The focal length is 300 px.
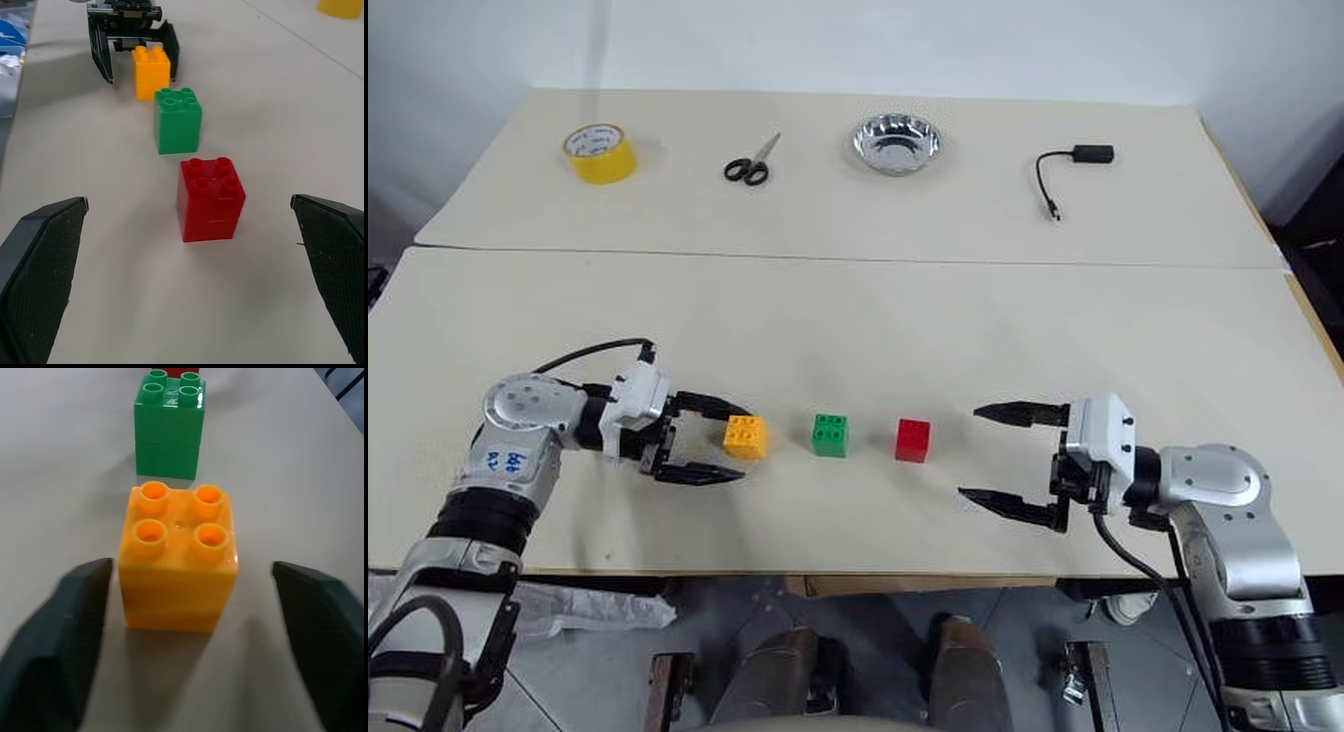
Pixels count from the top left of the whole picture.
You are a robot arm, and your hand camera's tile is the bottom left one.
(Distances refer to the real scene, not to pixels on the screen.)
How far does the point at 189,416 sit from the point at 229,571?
0.087 metres

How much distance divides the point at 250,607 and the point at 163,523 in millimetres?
44

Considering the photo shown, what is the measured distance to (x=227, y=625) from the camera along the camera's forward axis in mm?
103

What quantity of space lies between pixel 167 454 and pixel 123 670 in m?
0.102

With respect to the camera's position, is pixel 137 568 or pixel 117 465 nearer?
pixel 137 568

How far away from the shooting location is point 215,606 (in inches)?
3.47

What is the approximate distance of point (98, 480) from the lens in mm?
154

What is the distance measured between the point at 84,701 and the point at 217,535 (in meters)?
0.054

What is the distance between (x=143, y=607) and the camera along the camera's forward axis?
3.58 inches

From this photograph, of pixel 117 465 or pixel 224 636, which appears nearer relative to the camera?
pixel 224 636

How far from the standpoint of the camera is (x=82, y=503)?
0.142 m

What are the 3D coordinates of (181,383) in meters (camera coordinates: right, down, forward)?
(0.000, -0.079, 0.142)

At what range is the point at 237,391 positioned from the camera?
22.0 centimetres

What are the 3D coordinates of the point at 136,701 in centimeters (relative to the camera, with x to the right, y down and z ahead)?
(-1.3, 4.4, 8.6)

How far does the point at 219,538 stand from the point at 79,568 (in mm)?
43

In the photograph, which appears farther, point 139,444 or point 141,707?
point 139,444

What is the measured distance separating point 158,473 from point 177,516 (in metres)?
0.071

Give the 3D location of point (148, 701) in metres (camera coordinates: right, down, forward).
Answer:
(-0.010, 0.044, 0.086)

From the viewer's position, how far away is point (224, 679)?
0.092 meters

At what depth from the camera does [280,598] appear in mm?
96

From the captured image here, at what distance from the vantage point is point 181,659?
0.095 m
